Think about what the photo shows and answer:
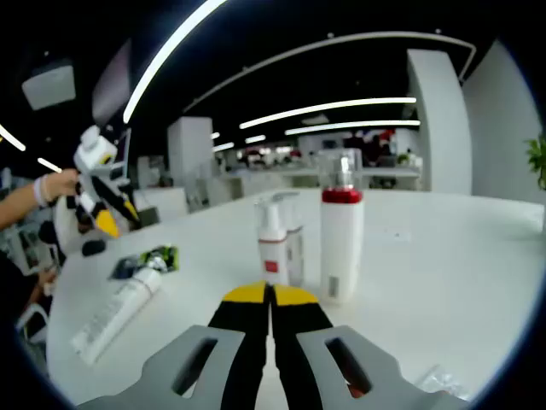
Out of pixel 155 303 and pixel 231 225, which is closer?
pixel 155 303

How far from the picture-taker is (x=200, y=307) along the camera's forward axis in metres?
0.194

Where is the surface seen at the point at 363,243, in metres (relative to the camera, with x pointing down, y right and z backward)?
(0.077, 0.181, -0.315)

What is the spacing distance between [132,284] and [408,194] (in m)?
0.967

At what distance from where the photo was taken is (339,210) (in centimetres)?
15.3

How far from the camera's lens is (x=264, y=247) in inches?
7.42

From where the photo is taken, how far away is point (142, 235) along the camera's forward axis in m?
0.480

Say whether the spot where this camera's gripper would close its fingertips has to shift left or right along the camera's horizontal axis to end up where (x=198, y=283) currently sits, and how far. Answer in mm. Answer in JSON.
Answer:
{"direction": "left", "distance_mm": 123}

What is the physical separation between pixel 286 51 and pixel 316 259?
2.993 m

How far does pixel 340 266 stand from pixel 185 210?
213.3cm

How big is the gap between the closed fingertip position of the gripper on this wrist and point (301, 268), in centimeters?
10.2

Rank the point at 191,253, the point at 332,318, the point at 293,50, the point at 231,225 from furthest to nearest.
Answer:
the point at 293,50
the point at 231,225
the point at 191,253
the point at 332,318

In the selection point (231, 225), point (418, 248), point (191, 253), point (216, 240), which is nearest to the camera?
point (418, 248)

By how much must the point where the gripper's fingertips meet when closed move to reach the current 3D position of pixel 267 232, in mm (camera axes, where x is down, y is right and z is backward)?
(-26, -15, -58)

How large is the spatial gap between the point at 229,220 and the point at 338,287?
451 mm

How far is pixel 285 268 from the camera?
0.635 ft

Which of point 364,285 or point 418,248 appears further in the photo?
point 418,248

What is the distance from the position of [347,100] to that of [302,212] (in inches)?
169.02

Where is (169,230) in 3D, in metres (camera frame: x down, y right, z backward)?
(0.084, -0.329, -0.521)

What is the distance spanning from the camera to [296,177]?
3012 mm

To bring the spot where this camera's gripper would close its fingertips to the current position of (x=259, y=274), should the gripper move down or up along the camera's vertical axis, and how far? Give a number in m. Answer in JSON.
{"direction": "down", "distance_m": 0.053}

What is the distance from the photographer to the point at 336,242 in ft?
0.526

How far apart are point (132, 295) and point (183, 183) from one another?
14.422 feet

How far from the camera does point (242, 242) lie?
397mm

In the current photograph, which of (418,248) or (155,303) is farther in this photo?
(418,248)

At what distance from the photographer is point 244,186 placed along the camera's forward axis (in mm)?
3131

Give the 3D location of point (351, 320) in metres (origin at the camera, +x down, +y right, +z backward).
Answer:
(0.124, 0.086, -0.150)
